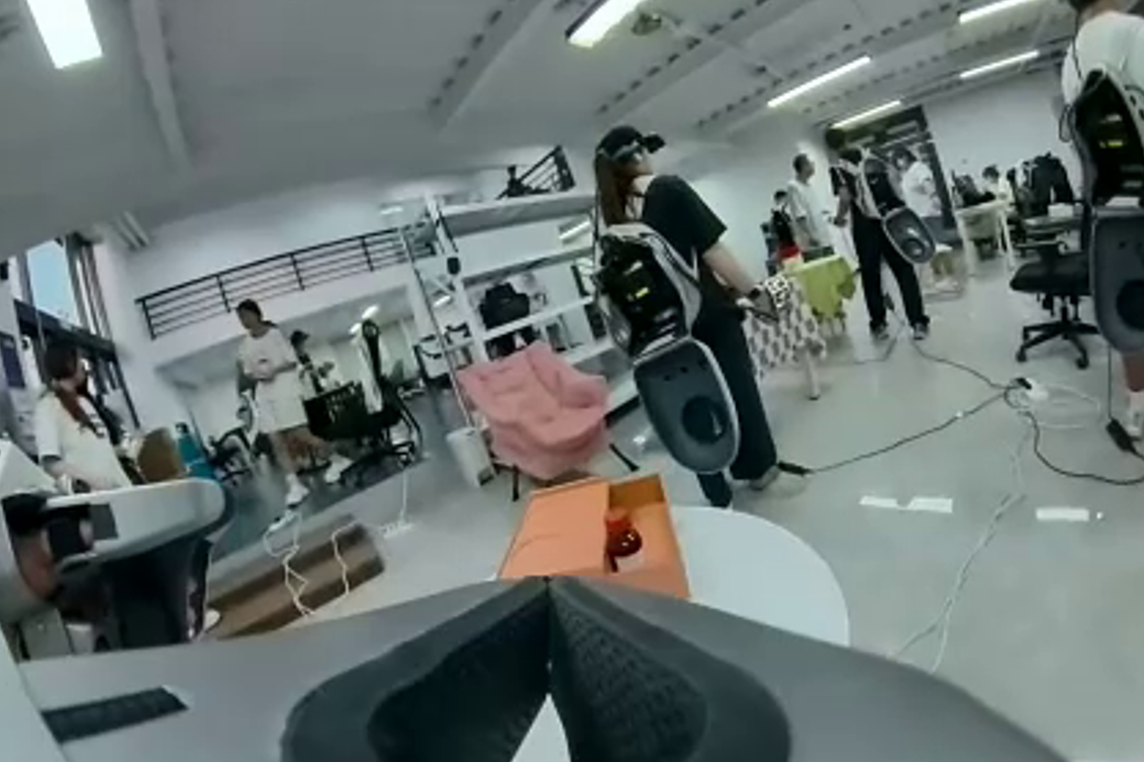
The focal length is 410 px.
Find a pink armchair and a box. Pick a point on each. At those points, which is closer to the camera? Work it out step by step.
Pink armchair: pixel (541, 409), depth ≈ 255.9 cm
Box: pixel (561, 541), depth ≈ 55.4 cm
Compare the depths: 55.4 < 255.9
Closer: box
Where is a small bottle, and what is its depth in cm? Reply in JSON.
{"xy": [621, 535], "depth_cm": 48.6}
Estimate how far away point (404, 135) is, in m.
3.101
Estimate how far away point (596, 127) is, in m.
4.266
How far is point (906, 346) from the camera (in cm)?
258.0
